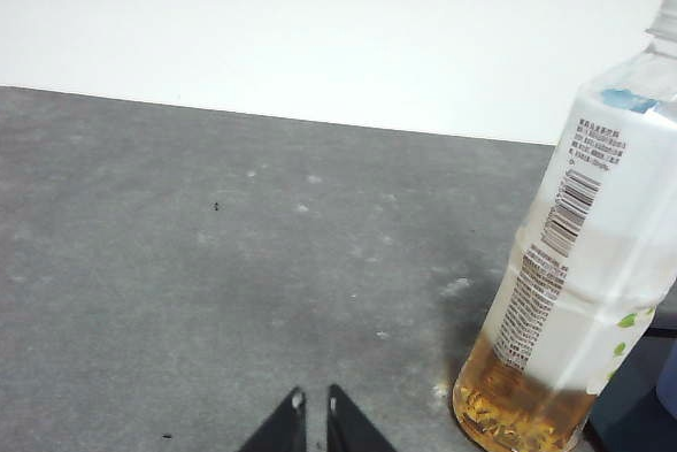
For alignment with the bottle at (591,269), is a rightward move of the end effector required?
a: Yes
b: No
a
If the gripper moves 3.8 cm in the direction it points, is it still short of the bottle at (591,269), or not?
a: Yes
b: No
a
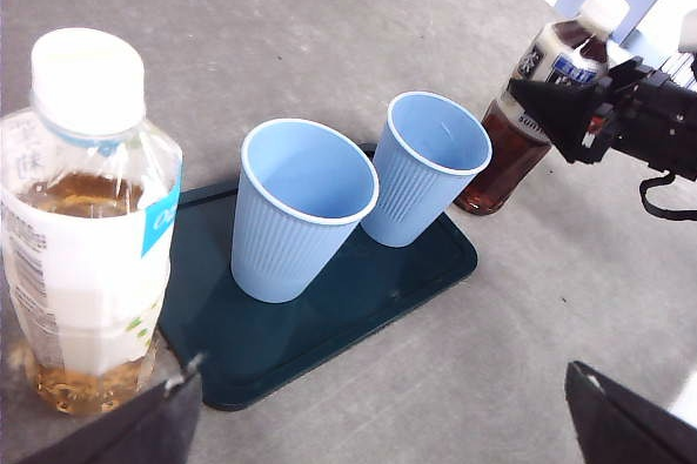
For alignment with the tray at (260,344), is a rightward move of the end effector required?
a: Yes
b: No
b
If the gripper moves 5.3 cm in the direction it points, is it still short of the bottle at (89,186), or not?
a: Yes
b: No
a
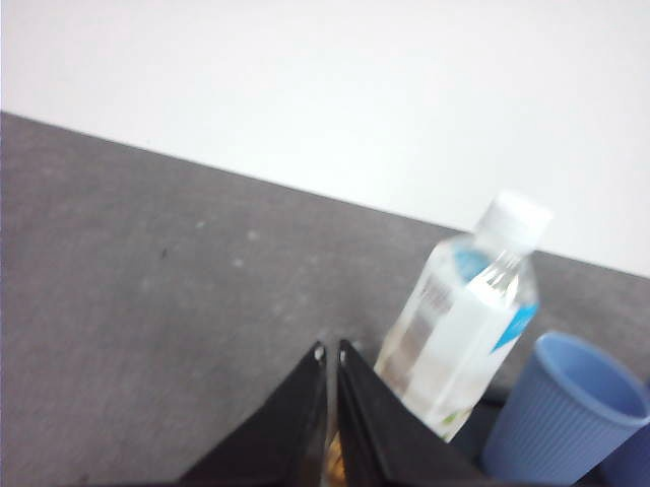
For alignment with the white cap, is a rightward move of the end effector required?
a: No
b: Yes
b
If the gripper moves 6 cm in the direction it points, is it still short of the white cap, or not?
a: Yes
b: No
a
